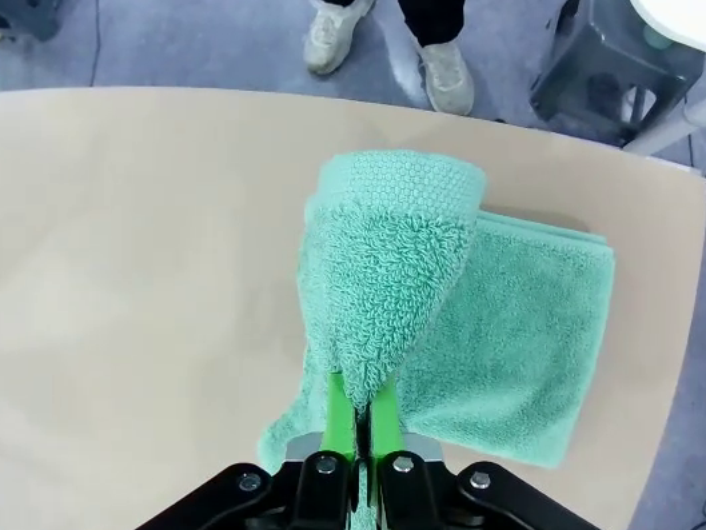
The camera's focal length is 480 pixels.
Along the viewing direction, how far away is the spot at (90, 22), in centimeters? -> Roughly 143.5 cm from the viewpoint.
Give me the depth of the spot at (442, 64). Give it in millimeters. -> 1126 mm or so.
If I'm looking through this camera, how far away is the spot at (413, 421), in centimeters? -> Roughly 32.5 cm.
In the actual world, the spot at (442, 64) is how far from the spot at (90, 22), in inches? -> approx 50.7 in
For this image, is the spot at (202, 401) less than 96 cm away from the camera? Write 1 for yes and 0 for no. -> 1
